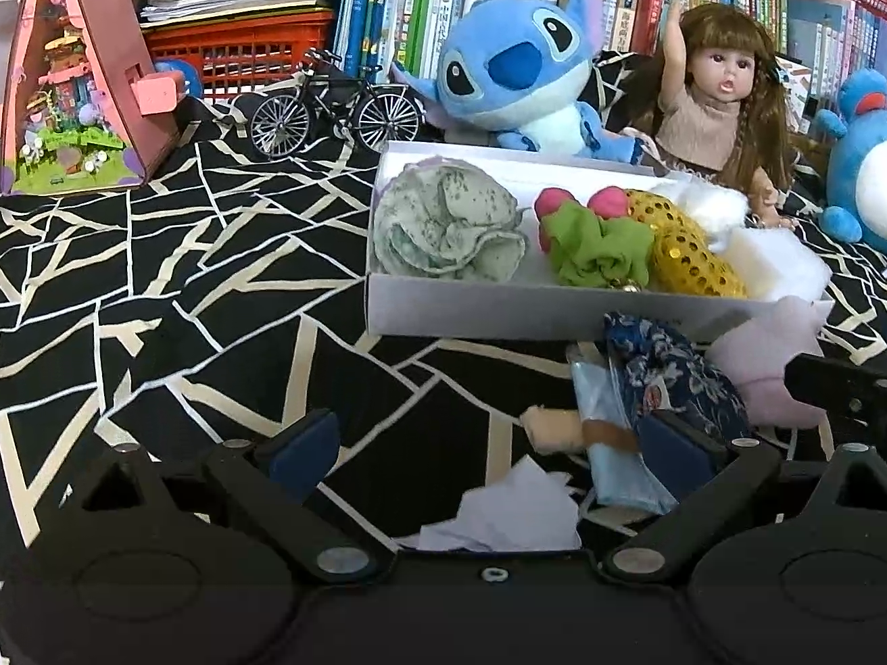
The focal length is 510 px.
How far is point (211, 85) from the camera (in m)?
0.447
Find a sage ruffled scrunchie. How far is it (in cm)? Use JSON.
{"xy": [447, 232], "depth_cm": 26.2}
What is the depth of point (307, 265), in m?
0.289
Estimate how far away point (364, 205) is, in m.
0.375
